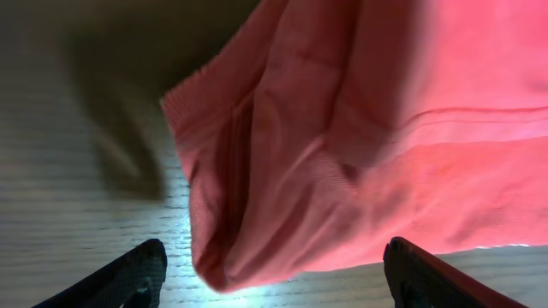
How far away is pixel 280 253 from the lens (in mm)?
109

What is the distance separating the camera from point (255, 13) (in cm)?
9.3

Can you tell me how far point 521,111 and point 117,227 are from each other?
17.9cm

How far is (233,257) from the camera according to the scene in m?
0.106

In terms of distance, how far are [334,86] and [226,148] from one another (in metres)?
0.045

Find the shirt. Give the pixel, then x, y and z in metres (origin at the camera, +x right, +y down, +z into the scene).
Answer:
(342, 145), at (0.025, -0.003, 0.106)

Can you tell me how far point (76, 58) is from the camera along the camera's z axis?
0.088 meters

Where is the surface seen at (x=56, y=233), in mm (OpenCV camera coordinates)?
(-83, 30, 104)

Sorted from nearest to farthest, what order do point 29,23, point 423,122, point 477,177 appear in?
point 29,23 < point 423,122 < point 477,177

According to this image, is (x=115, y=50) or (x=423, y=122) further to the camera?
(x=423, y=122)

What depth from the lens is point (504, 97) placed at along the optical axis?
118 millimetres

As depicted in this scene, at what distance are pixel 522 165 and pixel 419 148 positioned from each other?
0.067 metres

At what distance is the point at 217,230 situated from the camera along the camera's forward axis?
0.110m

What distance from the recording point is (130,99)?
9.5cm

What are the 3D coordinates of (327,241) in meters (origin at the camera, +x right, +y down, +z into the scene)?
(0.021, 0.036, 0.115)

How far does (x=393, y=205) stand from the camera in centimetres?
12.3

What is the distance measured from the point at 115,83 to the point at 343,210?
97 mm

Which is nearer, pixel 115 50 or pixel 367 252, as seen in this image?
pixel 115 50
